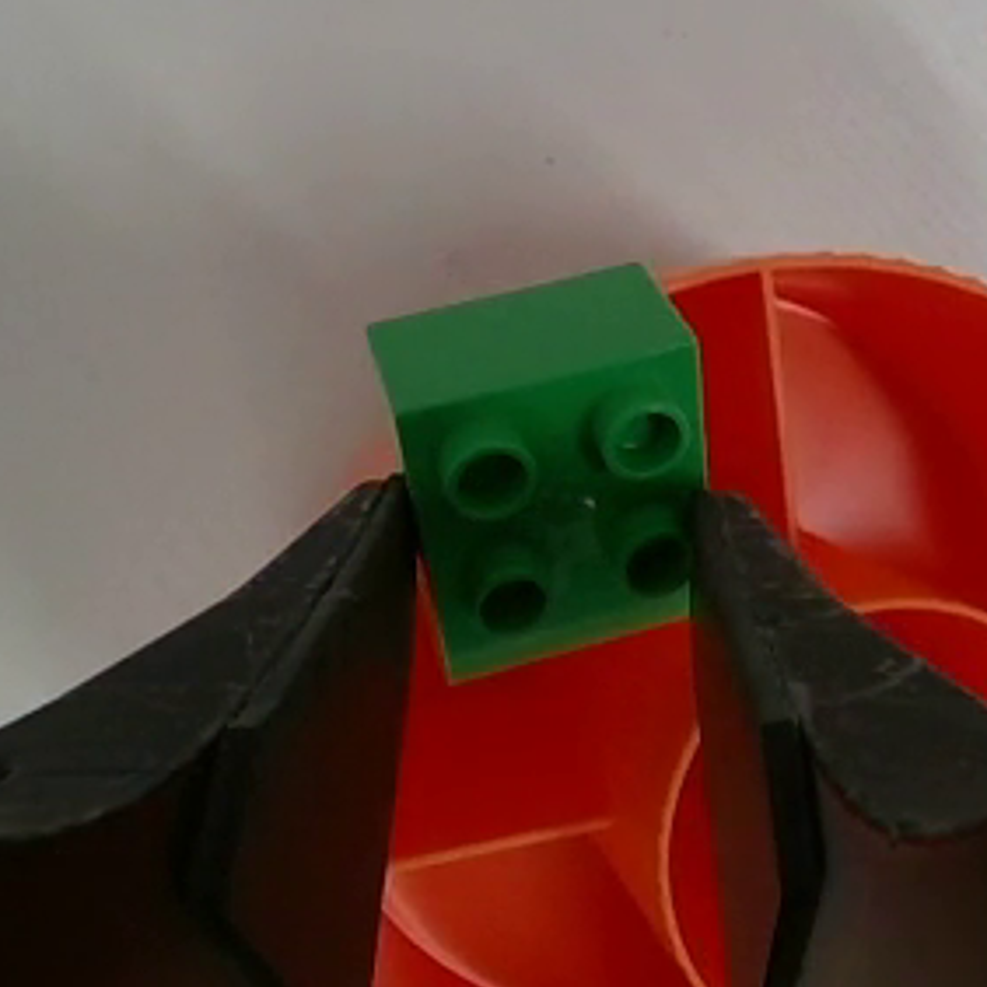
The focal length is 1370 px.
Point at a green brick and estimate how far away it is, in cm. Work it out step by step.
Location: (547, 400)
Edge pixels: (521, 293), (602, 637)
Size in the image = √((602 − 521)² + (637 − 293)²) = 353 px
Physical size ≈ 3.9 cm
Distance = focal length × physical size ÷ size in the image = 1370 × 3.9 ÷ 353 = 15.1 cm
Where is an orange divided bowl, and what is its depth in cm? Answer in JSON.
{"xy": [953, 456], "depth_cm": 26.9}
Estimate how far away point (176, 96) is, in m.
0.259
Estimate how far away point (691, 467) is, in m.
0.148
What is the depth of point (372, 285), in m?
0.269
